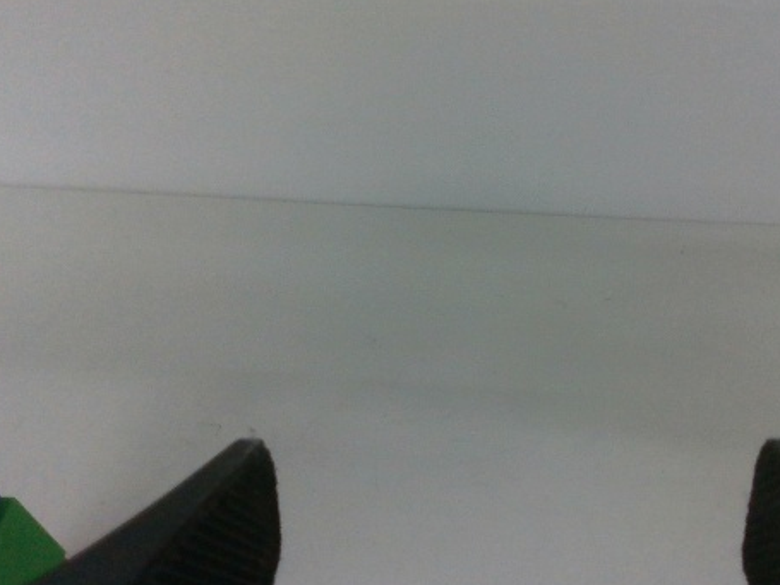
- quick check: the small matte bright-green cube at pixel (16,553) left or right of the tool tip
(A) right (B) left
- (B) left
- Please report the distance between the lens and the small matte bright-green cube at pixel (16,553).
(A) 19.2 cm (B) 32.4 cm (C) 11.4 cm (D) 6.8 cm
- (B) 32.4 cm
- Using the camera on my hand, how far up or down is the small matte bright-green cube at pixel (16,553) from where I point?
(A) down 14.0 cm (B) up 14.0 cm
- (A) down 14.0 cm
